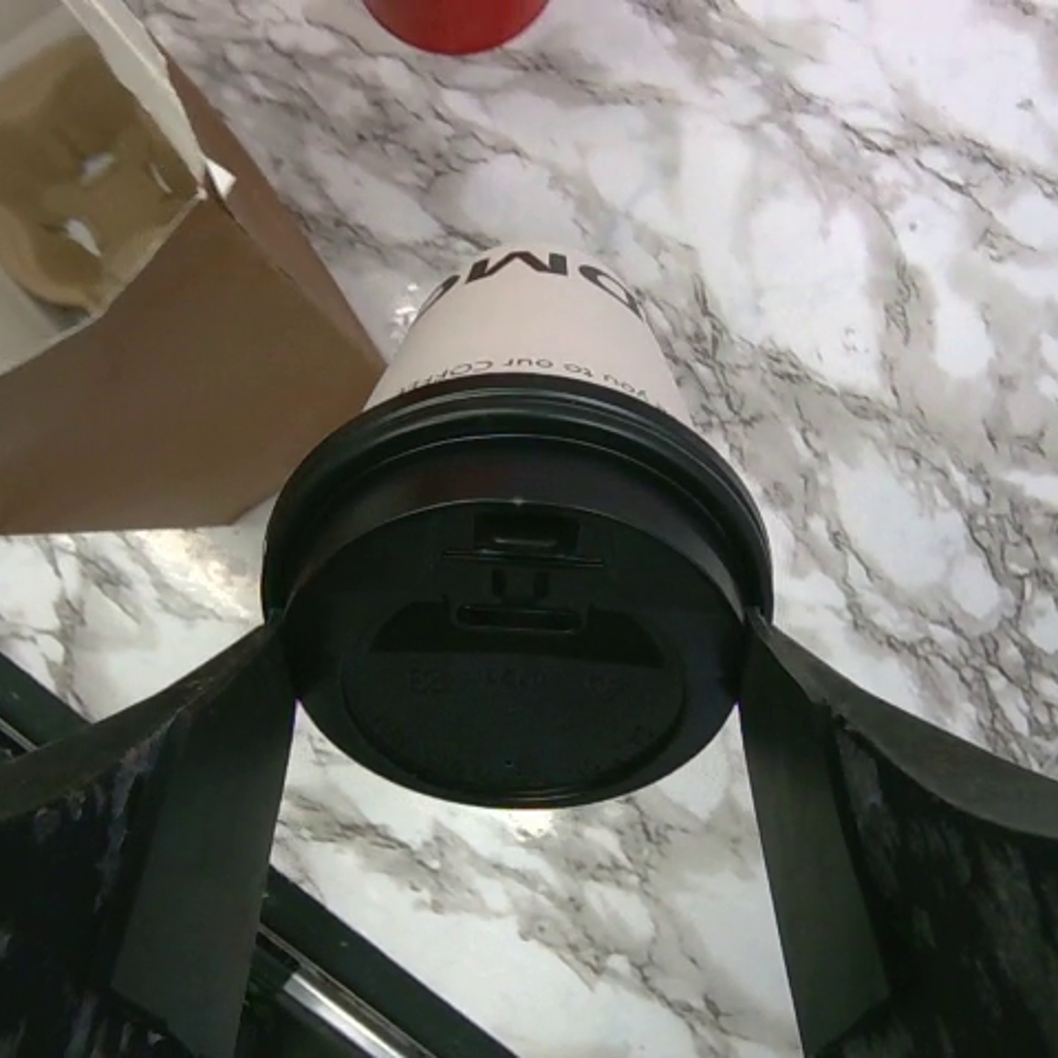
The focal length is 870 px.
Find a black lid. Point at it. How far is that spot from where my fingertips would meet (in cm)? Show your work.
Where the fingertips would meet: pixel (519, 648), depth ~ 14.9 cm
Black lid: pixel (516, 563), depth ~ 12.7 cm
Forward = object depth - fingertip depth = 12.7 - 14.9 = -2.2 cm
Right of the fingertips ~ 0.1 cm
Down from the fingertips ~ -1.5 cm
Straight-line distance = sqrt(forward**2 + right**2 + down**2) = sqrt((-2.2)**2 + 0.1**2 + (-1.5)**2) = 2.7 cm
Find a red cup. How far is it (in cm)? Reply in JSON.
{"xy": [452, 31], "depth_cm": 40.9}
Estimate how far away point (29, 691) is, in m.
0.430
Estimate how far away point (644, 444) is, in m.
0.128
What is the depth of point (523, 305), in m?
0.173
